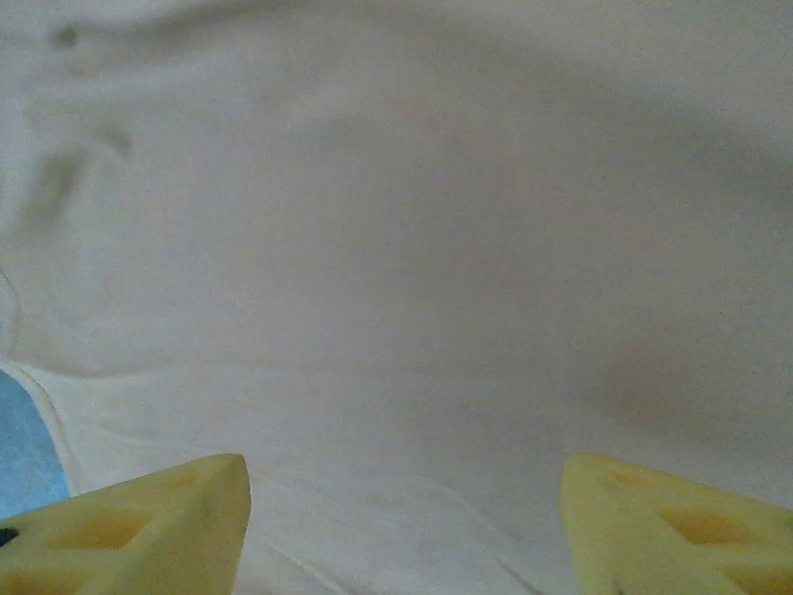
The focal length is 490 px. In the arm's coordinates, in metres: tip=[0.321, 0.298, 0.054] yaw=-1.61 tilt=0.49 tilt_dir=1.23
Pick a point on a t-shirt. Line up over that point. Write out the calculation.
T-shirt: pixel (400, 253)
Going straight down, the gripper lands at: (461, 399)
Gap right in the image ≈ -0.015 m
Gap up in the image ≈ 0.036 m
Image right, in the arm's axes = (cos(yaw), sin(yaw)) = (cos(-1.61), sin(-1.61)) = (-0.039, -0.999)
Image up, in the arm's axes = (-sin(yaw), cos(yaw)) = (0.999, -0.039)
Move = gap right · image right + gap up · image up = -0.015 · (-0.039, -0.999) + 0.036 · (0.999, -0.039) = (0.037, 0.014) m
Goal = tip + move = (0.321, 0.298) + (0.037, 0.014) = (0.358, 0.312) m
Length of the move = √(0.037² + 0.014²) = 0.040 m
Lined up before moving (within 0.02 m)? 0.040 ≥ 0.02, so no
